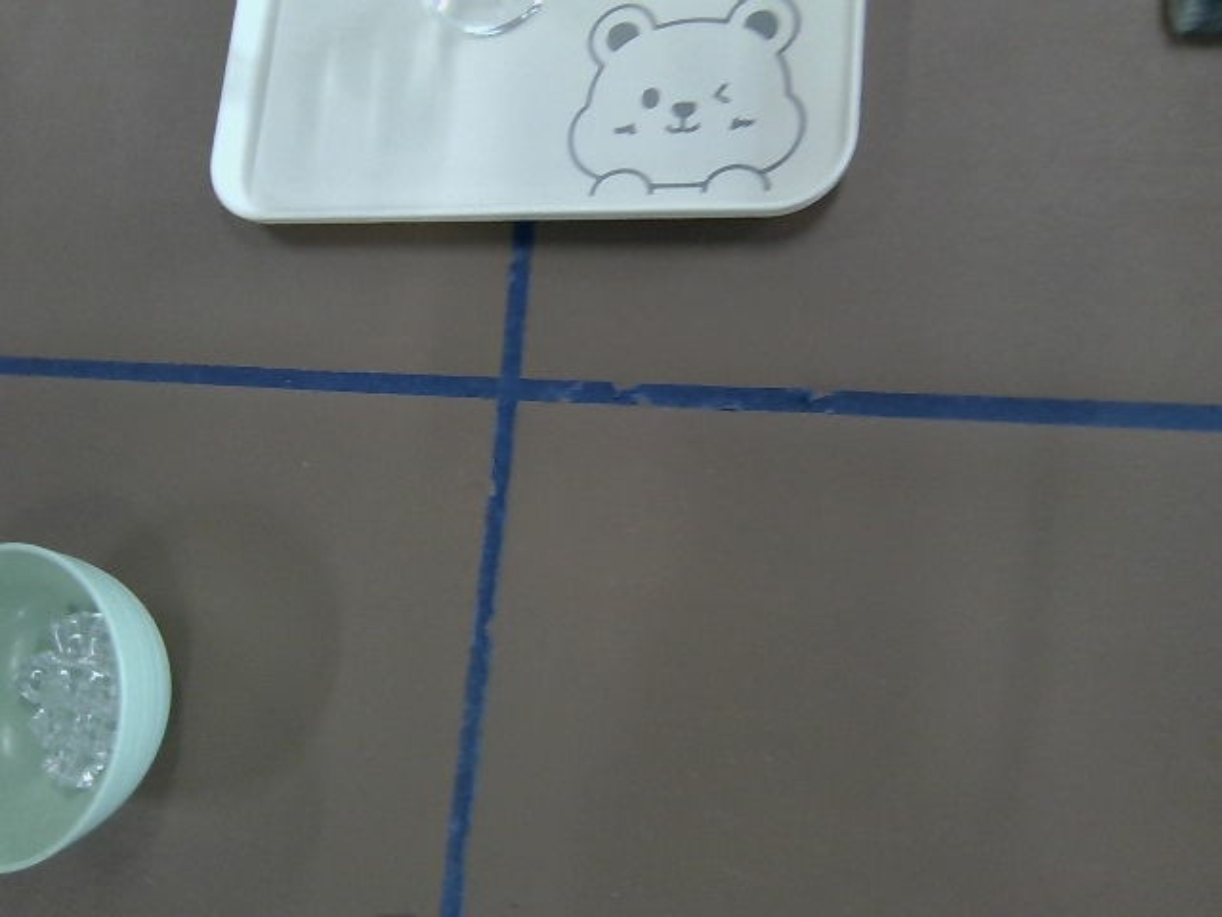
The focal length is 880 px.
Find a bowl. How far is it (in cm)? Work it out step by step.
Location: (44, 816)
Edges: (85, 564), (85, 833)
Apparent size = 833 − 564 = 269 px
Actual size ≈ 10.7 cm
Depth = focal length × actual size / apparent size = 880 × 10.7 / 269 = 35.0 cm
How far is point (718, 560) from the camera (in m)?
0.349
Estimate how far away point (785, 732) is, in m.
0.333
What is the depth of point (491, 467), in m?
0.381
